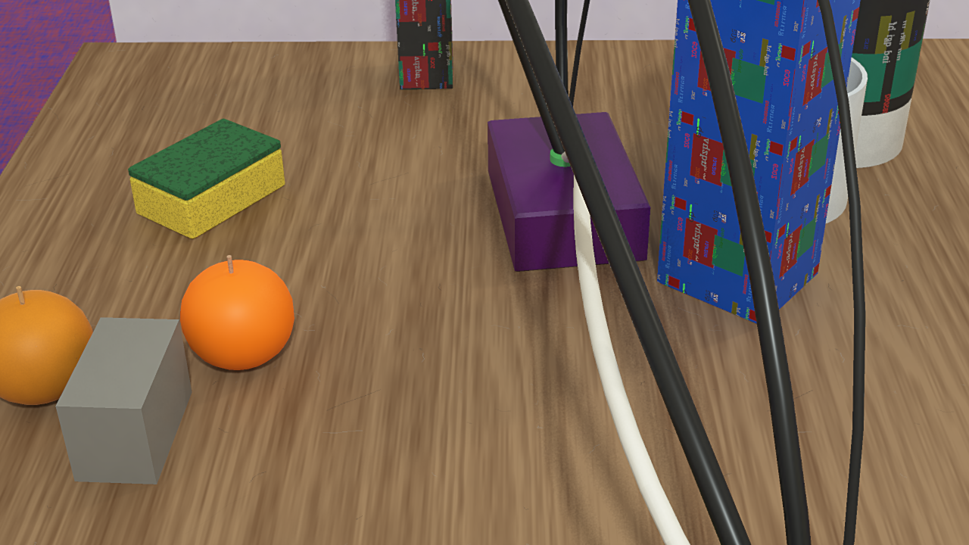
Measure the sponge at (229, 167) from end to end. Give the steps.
True size ~ 10.2 cm
Opposite edges: (139, 214), (280, 141)
Apparent size = sqrt((280 - 139)**2 + (214 - 141)**2) = 159 px
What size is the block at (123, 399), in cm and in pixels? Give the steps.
True size ~ 8.6 cm
Opposite edges: (120, 482), (126, 318)
Apparent size = sqrt((126 - 120)**2 + (482 - 318)**2) = 164 px
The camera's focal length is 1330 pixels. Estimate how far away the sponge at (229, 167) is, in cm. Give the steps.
Depth = focal length * true size / apparent size = 1330 * 10.2 / 159 = 85.3 cm
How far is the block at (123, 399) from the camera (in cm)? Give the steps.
Depth = focal length * true size / apparent size = 1330 * 8.6 / 164 = 69.7 cm
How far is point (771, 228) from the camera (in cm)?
72.6
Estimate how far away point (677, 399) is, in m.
0.46
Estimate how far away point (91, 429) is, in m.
0.64
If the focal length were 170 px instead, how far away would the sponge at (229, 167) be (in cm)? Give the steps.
Depth = focal length * true size / apparent size = 170 * 10.2 / 159 = 10.9 cm
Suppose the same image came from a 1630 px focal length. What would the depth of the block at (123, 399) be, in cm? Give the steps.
Depth = focal length * true size / apparent size = 1630 * 8.6 / 164 = 85.5 cm
